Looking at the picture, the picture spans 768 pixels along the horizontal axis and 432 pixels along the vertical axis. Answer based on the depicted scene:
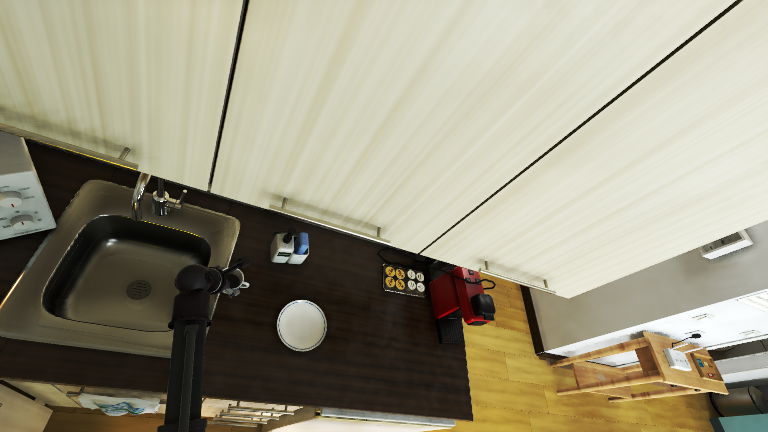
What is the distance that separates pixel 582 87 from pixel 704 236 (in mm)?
544

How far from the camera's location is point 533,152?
55.3 centimetres

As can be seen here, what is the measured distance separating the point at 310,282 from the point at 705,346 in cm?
299.4

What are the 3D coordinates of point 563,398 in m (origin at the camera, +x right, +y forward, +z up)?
(1.380, 2.684, -1.403)

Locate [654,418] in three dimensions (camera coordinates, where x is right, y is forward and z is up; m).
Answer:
(2.382, 3.073, -1.783)

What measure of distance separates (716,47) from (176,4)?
2.041 feet

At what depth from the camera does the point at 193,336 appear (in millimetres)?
688

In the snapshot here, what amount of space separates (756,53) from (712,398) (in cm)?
481.4

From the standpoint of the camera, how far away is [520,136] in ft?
1.728

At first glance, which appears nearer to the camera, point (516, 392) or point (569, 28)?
point (569, 28)

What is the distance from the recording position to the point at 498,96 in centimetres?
47.1

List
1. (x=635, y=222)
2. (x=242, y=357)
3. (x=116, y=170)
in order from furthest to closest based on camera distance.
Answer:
(x=116, y=170) → (x=242, y=357) → (x=635, y=222)

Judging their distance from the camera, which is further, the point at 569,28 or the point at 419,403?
the point at 419,403

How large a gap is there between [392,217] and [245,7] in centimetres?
42.6

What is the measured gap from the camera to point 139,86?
47.0 cm

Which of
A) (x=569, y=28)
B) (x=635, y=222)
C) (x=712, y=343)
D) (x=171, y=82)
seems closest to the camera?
(x=569, y=28)

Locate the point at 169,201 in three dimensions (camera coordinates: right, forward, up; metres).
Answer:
(-0.639, 1.041, 0.043)

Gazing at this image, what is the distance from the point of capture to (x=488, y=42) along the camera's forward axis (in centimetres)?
41.2

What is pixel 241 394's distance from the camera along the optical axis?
934 millimetres

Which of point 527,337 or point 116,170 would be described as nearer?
point 116,170

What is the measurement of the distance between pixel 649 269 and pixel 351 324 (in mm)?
2093

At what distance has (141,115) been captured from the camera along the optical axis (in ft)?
1.670

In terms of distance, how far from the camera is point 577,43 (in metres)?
0.411
